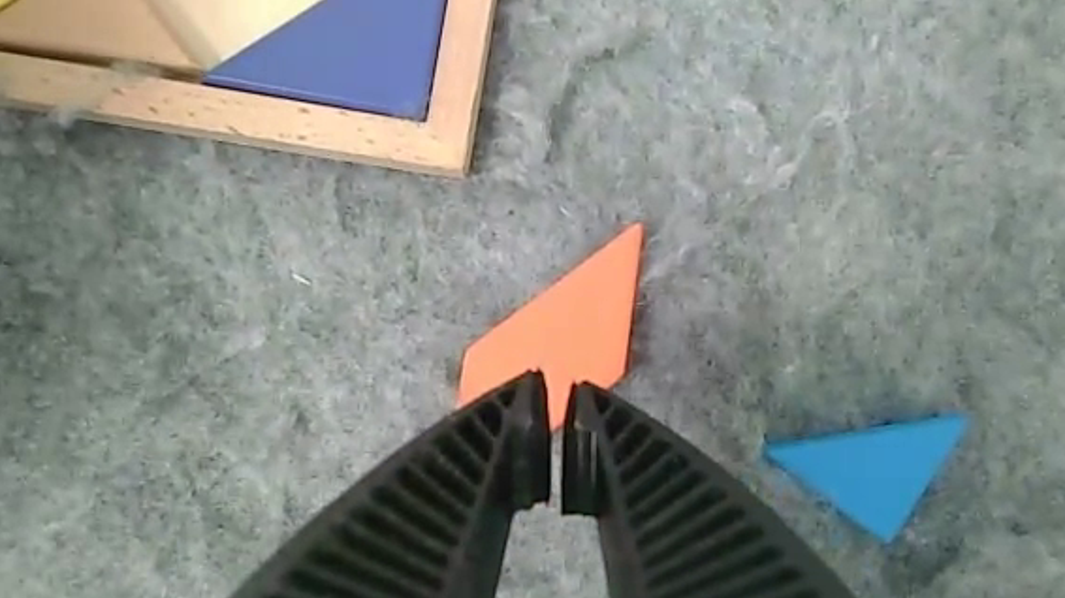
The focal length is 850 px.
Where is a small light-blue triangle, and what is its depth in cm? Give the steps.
Pixel: (866, 465)
Endpoints: (863, 429), (881, 541)
Size in pixels = sqrt((881 - 863)^2 + (541 - 429)^2) = 113 px
True size ≈ 2.5 cm
Distance from the camera = focal length * true size / size in pixels = 850 * 2.5 / 113 = 18.8 cm
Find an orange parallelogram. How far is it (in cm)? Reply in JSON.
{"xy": [563, 326], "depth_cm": 18.5}
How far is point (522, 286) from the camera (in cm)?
19.4
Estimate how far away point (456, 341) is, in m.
0.19
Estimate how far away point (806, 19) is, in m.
0.21
